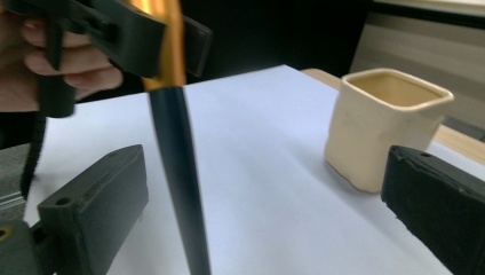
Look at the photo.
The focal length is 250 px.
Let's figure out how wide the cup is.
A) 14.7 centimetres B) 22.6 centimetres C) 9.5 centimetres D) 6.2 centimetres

C) 9.5 centimetres

